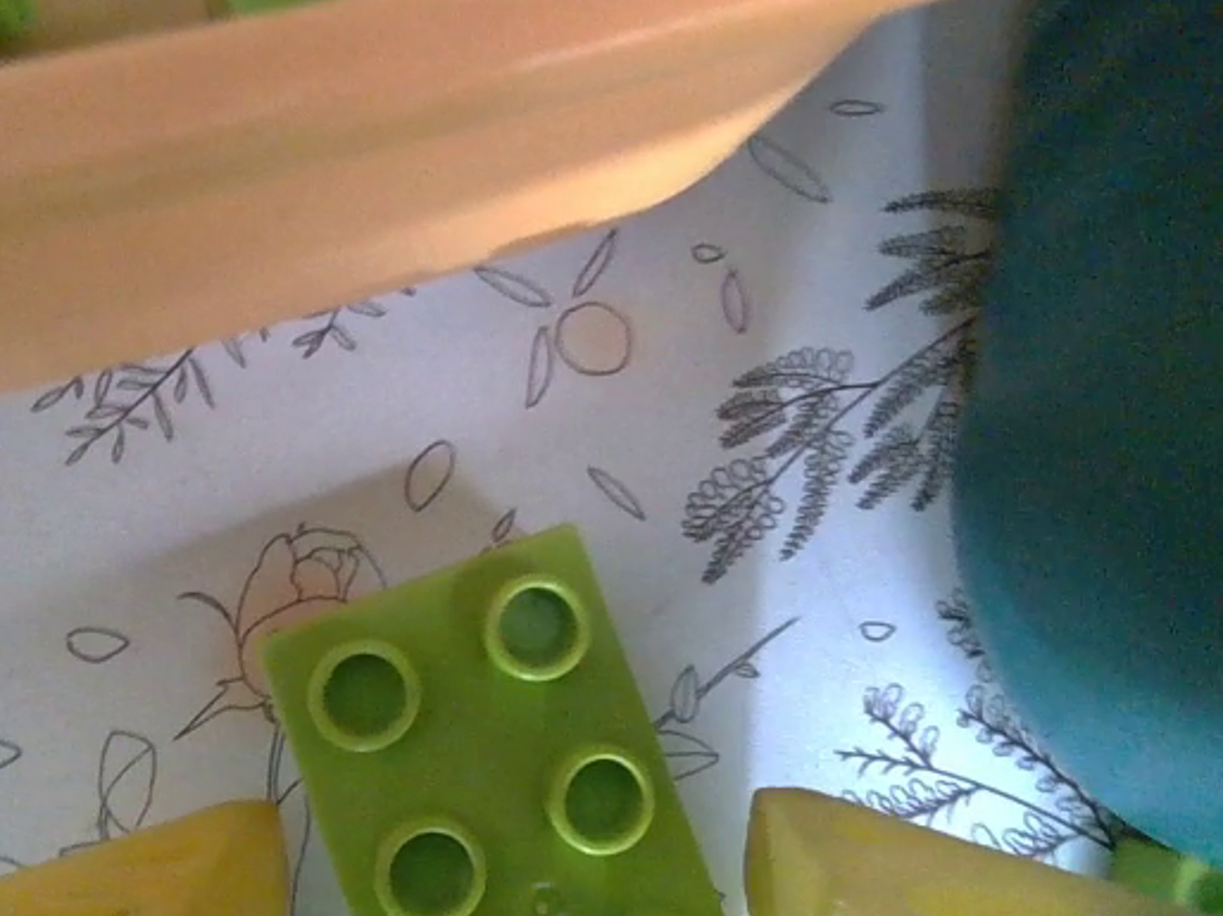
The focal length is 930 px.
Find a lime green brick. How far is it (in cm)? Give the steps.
Location: (527, 836)
Edge pixels: (353, 915), (676, 794)
Size in the image = sqrt((676 - 353)**2 + (915 - 794)**2) = 345 px
Actual size ~ 3.1 cm
Distance from the camera = focal length * actual size / size in the image = 930 * 3.1 / 345 = 8.4 cm
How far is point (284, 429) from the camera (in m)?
0.10
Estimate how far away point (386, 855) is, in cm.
7.9
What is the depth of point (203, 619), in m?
0.10
